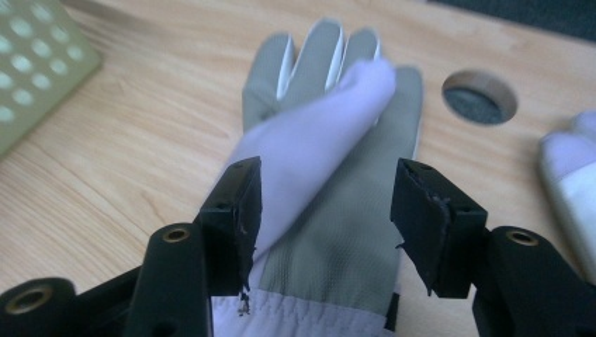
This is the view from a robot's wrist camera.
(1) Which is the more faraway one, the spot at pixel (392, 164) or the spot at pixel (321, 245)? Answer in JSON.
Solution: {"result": "spot at pixel (392, 164)"}
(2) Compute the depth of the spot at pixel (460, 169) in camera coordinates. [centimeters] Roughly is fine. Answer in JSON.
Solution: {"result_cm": 19}
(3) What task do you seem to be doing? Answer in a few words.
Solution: Picking up a glove
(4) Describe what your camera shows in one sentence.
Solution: Two black gripper fingers are open over a grey and pale lavender glove lying on a light wooden surface, with part of another glove at the right edge and a greenish panel with holes at the upper left.
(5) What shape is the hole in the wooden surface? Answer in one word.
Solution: Round
